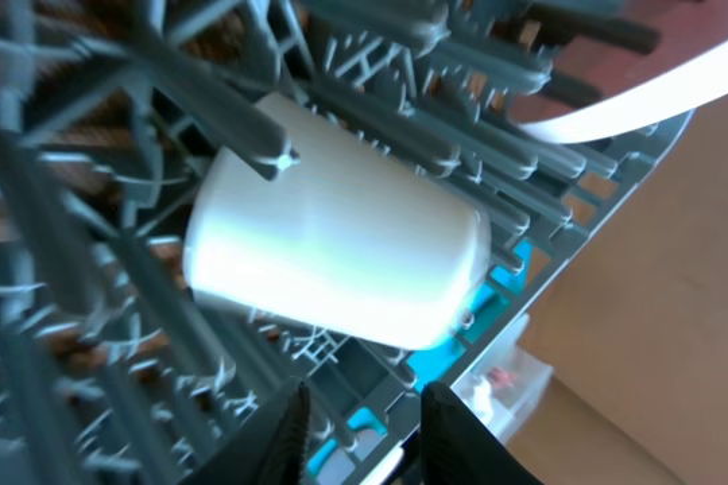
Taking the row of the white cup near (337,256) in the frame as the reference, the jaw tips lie below it.
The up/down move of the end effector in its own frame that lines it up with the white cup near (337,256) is 0.9cm up.
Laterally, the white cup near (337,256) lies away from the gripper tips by 0.8cm to the left.
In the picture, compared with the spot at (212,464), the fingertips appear higher.
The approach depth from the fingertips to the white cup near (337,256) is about 4.9cm.
